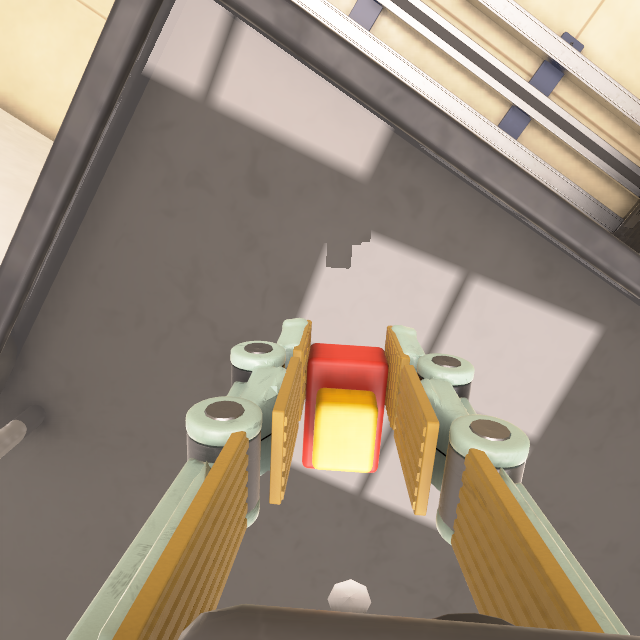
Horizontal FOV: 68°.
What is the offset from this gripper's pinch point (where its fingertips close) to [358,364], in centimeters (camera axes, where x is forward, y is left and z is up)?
(0.2, -0.5, 0.4)

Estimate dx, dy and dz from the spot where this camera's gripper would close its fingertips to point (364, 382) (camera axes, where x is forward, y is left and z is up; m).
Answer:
(0.003, -0.008, -0.004)

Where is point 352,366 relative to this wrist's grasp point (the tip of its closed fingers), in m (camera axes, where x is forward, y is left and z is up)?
(0.001, -0.002, 0.003)

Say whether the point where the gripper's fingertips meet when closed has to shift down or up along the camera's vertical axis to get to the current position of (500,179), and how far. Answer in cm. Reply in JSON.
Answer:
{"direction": "up", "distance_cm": 14.3}

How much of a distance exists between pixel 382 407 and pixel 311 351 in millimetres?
41

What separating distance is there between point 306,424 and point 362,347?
0.044m

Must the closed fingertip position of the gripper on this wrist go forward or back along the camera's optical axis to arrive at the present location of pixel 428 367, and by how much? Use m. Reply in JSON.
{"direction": "back", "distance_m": 0.031}

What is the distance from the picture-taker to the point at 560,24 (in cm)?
111.0

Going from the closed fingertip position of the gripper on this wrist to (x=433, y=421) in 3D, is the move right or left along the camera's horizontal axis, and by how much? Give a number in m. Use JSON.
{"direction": "right", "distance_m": 0.020}

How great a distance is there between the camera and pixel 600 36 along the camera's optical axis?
1.115 metres

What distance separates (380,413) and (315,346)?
0.042 m

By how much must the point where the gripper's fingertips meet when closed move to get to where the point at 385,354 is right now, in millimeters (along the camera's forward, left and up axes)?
(16, -19, 7)

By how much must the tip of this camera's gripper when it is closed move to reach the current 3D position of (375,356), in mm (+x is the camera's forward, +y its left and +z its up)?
(9, -13, 7)

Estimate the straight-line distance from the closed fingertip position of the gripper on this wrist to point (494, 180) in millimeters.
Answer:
279

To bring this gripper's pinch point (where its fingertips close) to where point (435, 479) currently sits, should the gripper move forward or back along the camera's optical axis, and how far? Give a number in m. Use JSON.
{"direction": "back", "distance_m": 0.051}

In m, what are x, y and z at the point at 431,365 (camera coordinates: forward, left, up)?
(0.173, -0.041, -0.017)

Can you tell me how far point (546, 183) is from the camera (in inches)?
46.50

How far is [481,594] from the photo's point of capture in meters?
0.111

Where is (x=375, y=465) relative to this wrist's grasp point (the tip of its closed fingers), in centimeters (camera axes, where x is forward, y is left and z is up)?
(1.5, -1.4, -4.4)

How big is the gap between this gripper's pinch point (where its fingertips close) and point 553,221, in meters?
0.301
